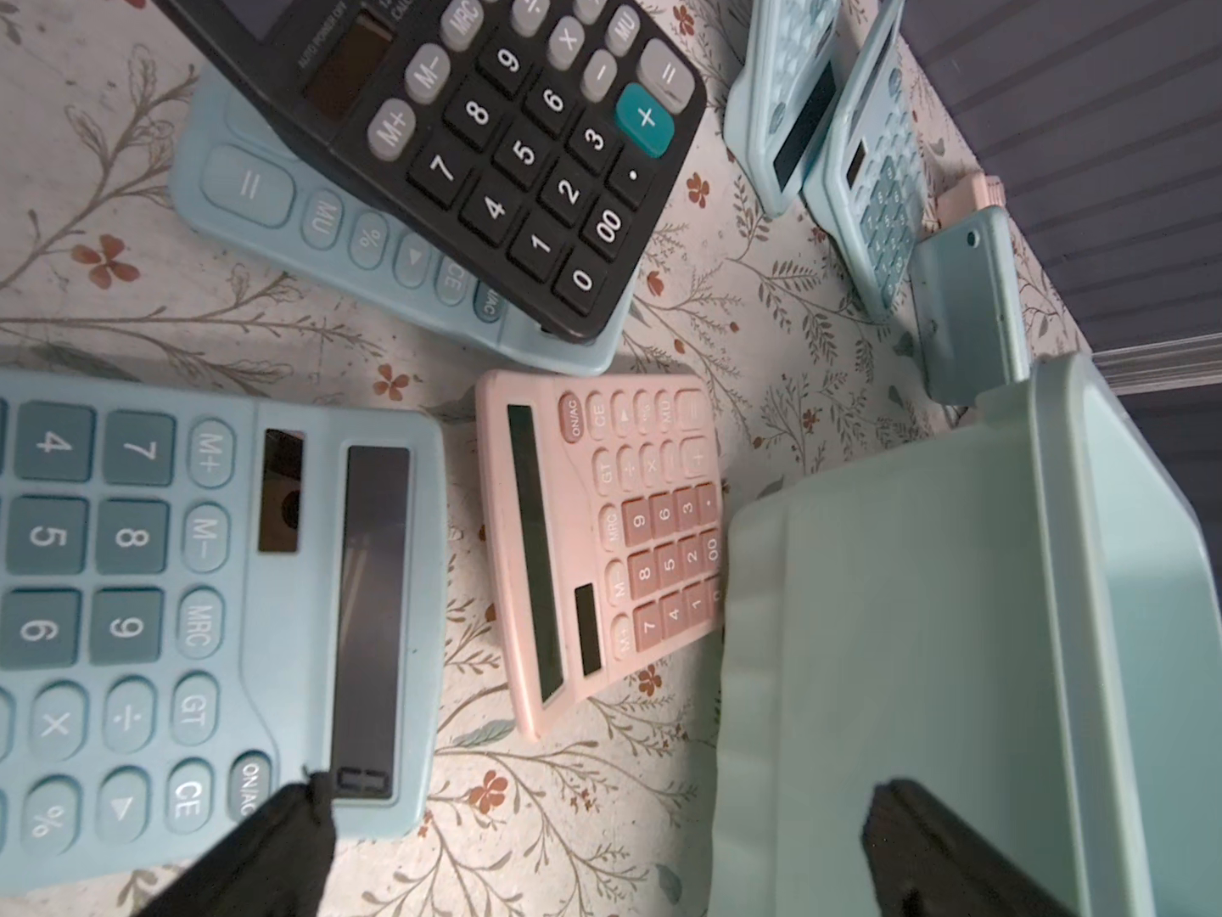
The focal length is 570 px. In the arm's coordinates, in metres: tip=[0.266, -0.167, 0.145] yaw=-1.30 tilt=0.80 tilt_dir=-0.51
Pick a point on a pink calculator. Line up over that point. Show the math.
Pink calculator: at (596, 542)
Where the gripper would land: (395, 677)
Error right in the image ≈ 0.081 m
Error up in the image ≈ 0.038 m
Image right, in the arm's axes = (cos(yaw), sin(yaw)) = (cos(-1.30), sin(-1.30)) = (0.267, -0.964)
Image up, in the arm's axes = (-sin(yaw), cos(yaw)) = (0.964, 0.267)
Move = error right × image right + error up × image up = 0.081 × (0.267, -0.964) + 0.038 × (0.964, 0.267) = (0.058, -0.068) m
Target = tip + move = (0.266, -0.167) + (0.058, -0.068) = (0.324, -0.235) m
Distance to move = √(0.058² + (-0.068)²) = 0.089 m
Lined up before moving (within 0.02 m)? 0.089 ≥ 0.02, so no
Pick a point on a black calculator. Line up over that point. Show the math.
Black calculator: at (481, 127)
Where the gripper would land: (395, 677)
Error right in the image ≈ 0.014 m
Error up in the image ≈ 0.157 m
Image right, in the arm's axes = (cos(yaw), sin(yaw)) = (cos(-1.30), sin(-1.30)) = (0.267, -0.964)
Image up, in the arm's axes = (-sin(yaw), cos(yaw)) = (0.964, 0.267)
Move = error right × image right + error up × image up = 0.014 × (0.267, -0.964) + 0.157 × (0.964, 0.267) = (0.155, 0.028) m
Target = tip + move = (0.266, -0.167) + (0.155, 0.028) = (0.421, -0.139) m
Distance to move = √(0.155² + 0.028²) = 0.158 m
Lined up before moving (within 0.02 m)? 0.158 ≥ 0.02, so no
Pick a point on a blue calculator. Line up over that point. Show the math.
Blue calculator: at (42, 596)
Where the gripper would land: (395, 677)
Error right in the image ≈ -0.084 m
Error up in the image ≈ 0.029 m
Image right, in the arm's axes = (cos(yaw), sin(yaw)) = (cos(-1.30), sin(-1.30)) = (0.267, -0.964)
Image up, in the arm's axes = (-sin(yaw), cos(yaw)) = (0.964, 0.267)
Move = error right × image right + error up × image up = -0.084 × (0.267, -0.964) + 0.029 × (0.964, 0.267) = (0.006, 0.089) m
Target = tip + move = (0.266, -0.167) + (0.006, 0.089) = (0.272, -0.078) m
Distance to move = √(0.006² + 0.089²) = 0.089 m
Lined up before moving (within 0.02 m)? 0.089 ≥ 0.02, so no
